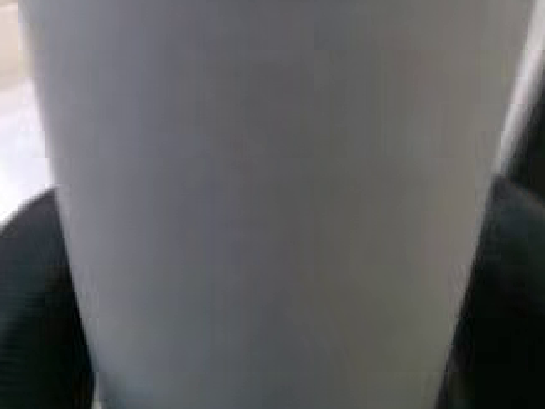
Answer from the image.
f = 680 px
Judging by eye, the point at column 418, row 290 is 0.06 m from the camera.
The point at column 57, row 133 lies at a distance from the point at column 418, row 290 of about 0.03 m.
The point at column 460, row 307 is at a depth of 0.07 m.
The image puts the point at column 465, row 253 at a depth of 0.06 m.
